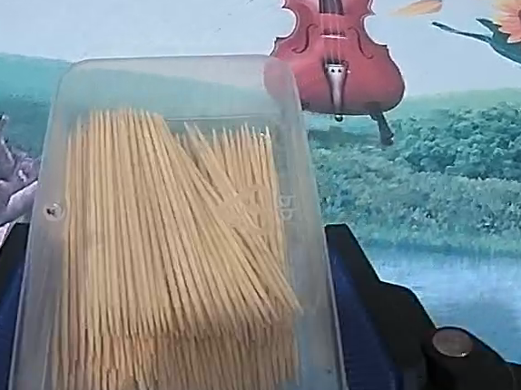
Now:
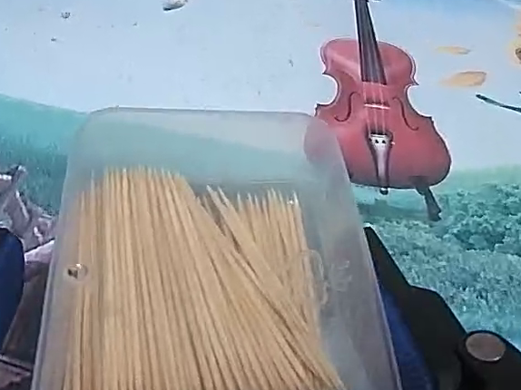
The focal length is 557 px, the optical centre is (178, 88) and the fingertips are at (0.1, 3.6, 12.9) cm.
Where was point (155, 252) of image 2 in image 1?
[133, 188]
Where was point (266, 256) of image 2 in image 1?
[236, 187]
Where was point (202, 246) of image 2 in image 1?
[176, 180]
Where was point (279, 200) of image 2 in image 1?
[251, 134]
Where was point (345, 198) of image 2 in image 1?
[294, 127]
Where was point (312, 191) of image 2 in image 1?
[277, 124]
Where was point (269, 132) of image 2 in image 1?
[240, 72]
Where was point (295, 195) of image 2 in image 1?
[266, 128]
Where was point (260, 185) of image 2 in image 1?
[233, 120]
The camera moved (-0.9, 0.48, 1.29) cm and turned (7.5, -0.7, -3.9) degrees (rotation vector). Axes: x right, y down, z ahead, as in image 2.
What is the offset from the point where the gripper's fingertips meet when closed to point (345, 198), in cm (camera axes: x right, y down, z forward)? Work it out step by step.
In image 1: (294, 127)
Lens distortion: too large to triangulate
Depth: about 12.4 cm
Right of the camera: about 3.9 cm
Down from the camera: about 2.6 cm
From the fingertips = (right, down, depth) - fingertips = (3.9, 2.6, 12.4) - (0.1, 3.6, 12.9) = (3.8, -1.0, -0.5) cm
Would closing now pinch that exact spot? maybe
